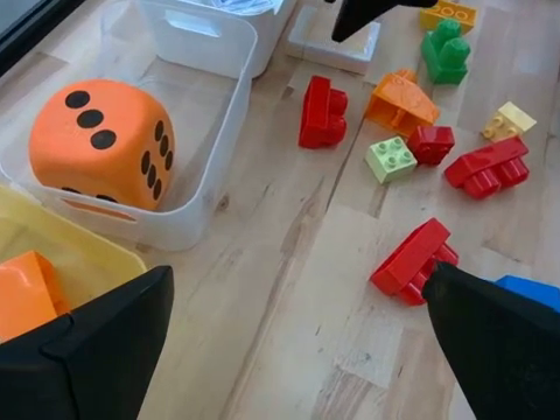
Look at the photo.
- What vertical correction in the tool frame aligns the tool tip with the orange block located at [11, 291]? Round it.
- Down 8 cm.
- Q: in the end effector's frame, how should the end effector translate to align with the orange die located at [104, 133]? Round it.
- Left 12 cm / up 2 cm.
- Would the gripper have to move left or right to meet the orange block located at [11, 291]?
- Left.
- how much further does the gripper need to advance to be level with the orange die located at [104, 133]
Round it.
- Roughly 16 cm.
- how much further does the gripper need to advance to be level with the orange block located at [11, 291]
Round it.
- Roughly 12 cm.
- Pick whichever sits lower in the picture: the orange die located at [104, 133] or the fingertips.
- The fingertips.
